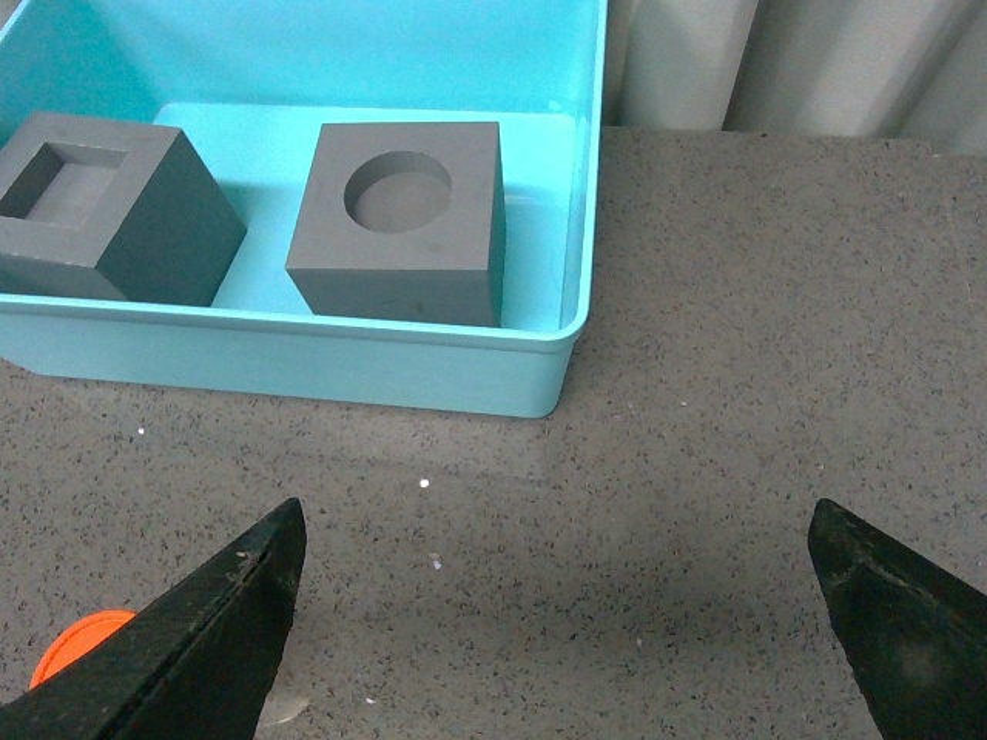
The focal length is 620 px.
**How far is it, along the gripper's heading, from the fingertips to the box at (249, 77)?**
0.381 m.

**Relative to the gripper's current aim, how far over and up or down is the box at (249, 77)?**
0.175 m to the left, 0.039 m up.

